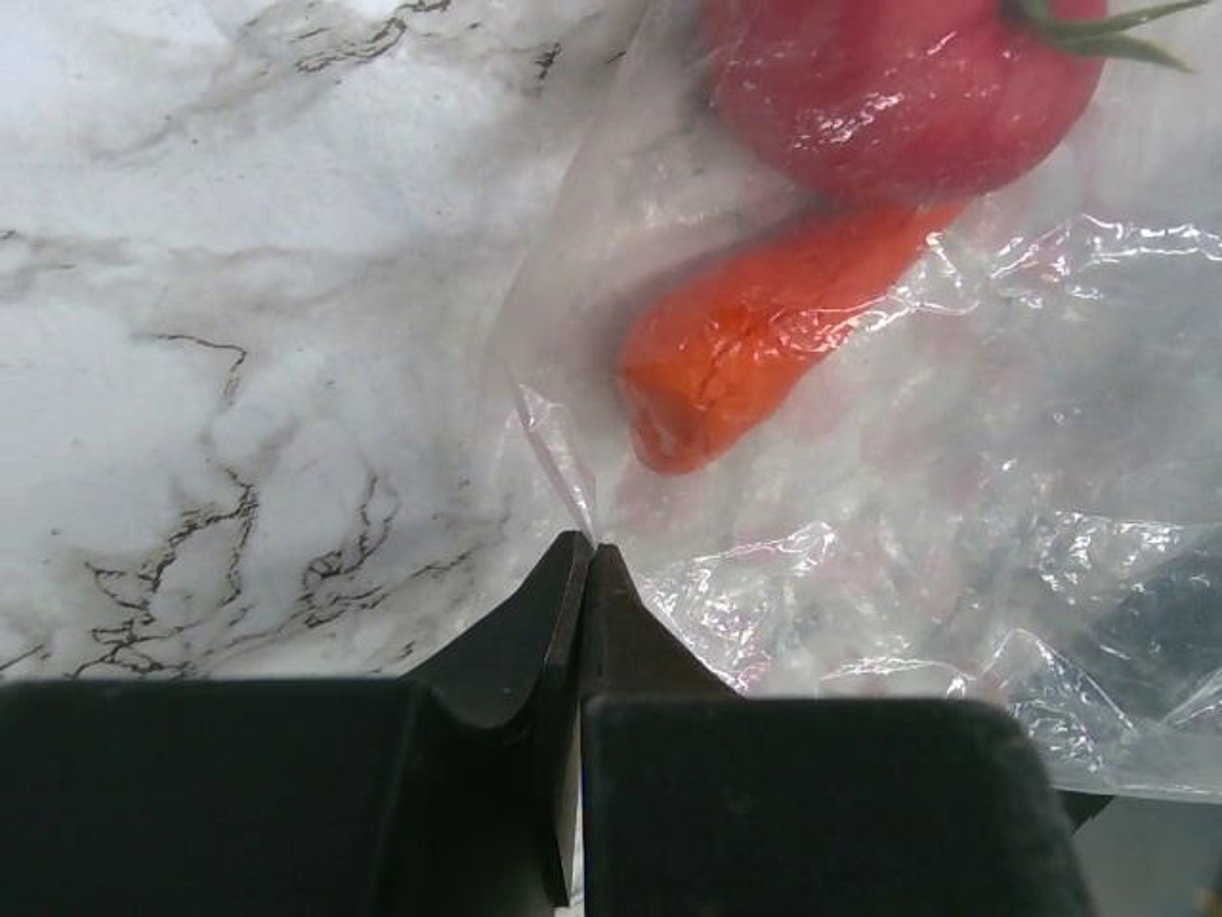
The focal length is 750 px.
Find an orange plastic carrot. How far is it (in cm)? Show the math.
Location: (718, 352)
Edges: (633, 422), (905, 206)
Span in the image = √((905 − 633)² + (422 − 206)²) = 347 px
True span ≈ 8.0 cm
Depth = focal length × true span ÷ span in the image = 750 × 8.0 ÷ 347 = 17.3 cm
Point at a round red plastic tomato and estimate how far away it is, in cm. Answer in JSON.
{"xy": [913, 100], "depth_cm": 15.4}
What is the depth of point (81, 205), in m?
0.119
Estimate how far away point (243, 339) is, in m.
0.137
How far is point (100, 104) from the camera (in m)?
0.117
